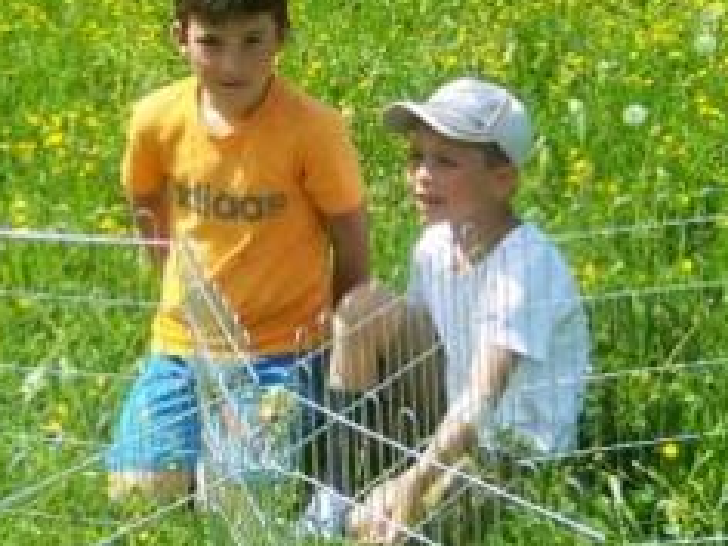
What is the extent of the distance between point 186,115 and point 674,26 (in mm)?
2188

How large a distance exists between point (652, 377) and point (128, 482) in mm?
1020

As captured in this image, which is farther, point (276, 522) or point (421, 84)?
point (421, 84)

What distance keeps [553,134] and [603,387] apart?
150cm

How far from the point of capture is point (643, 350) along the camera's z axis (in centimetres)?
426

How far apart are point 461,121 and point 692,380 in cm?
73

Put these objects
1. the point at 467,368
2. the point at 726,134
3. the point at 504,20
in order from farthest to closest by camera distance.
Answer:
the point at 504,20
the point at 726,134
the point at 467,368

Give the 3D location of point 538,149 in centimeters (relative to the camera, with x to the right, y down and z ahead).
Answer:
(43, -30, 537)

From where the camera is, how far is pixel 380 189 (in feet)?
17.4

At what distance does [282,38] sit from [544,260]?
2.37 ft

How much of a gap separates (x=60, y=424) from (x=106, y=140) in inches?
60.5

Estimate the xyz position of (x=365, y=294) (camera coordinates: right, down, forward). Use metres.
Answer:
(0.00, 0.04, 3.97)

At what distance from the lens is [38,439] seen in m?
4.09

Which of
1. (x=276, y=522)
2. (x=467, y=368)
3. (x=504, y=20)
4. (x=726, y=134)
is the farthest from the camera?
(x=504, y=20)

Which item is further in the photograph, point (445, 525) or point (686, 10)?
point (686, 10)

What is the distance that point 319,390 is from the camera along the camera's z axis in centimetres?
427

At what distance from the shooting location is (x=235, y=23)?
160 inches

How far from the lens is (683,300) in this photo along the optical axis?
4.43m

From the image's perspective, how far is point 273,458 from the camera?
343 cm

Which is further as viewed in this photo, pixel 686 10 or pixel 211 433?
pixel 686 10

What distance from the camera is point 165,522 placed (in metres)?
3.87

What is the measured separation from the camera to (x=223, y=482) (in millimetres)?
3494

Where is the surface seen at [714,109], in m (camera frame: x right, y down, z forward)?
(0.88, -0.41, 5.49)
